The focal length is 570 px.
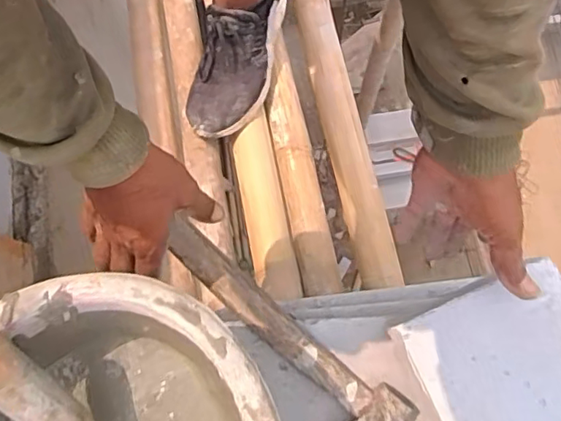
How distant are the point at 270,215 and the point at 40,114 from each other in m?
0.520

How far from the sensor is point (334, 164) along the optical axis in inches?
34.33

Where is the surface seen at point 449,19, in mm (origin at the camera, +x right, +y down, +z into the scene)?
(100, -113, 317)

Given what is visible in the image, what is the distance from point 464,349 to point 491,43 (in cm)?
29.4

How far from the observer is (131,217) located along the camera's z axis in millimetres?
473

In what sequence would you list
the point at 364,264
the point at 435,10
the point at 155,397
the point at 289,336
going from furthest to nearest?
1. the point at 364,264
2. the point at 289,336
3. the point at 155,397
4. the point at 435,10

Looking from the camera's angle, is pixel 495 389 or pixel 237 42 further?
pixel 237 42

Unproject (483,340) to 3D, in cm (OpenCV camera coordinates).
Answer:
(17.7, 10.7, 52.2)

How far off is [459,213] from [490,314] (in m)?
0.089

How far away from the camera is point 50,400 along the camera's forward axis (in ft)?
1.378

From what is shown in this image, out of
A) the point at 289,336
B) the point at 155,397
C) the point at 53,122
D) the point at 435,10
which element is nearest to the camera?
the point at 435,10

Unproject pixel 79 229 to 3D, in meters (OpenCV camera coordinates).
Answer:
(-0.375, 0.025, 1.085)

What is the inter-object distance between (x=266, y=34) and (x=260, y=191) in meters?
0.243

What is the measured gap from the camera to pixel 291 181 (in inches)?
34.28

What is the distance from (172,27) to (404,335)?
0.638 metres

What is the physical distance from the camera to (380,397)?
22.21 inches

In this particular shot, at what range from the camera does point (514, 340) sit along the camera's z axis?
1.710 ft

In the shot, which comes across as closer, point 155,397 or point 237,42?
point 155,397

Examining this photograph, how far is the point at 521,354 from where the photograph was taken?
520 millimetres

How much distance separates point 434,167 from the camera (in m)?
0.460

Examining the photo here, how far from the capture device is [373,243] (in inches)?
32.87

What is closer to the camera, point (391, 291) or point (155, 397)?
point (155, 397)

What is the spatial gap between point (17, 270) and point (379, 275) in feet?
1.807
